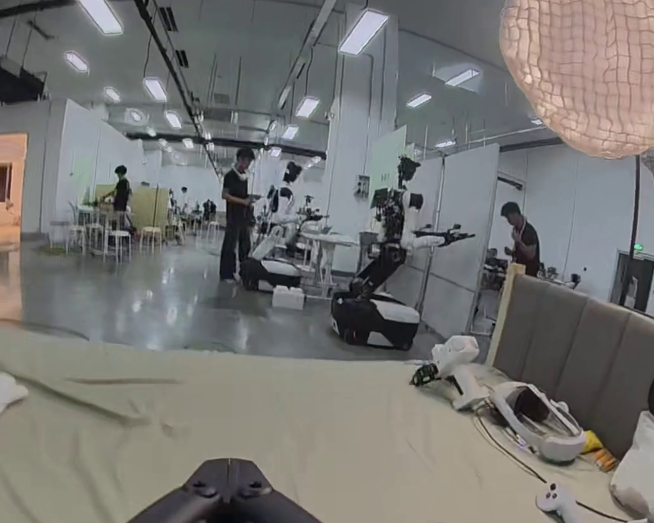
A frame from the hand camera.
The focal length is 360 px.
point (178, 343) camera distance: 220.0 cm
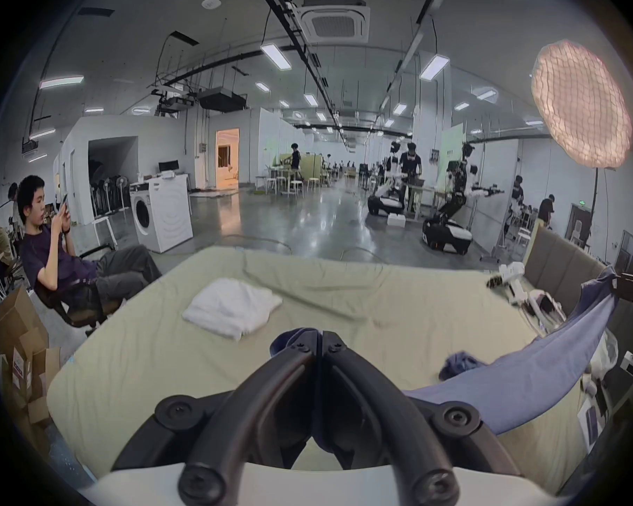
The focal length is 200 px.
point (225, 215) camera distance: 348.7 cm
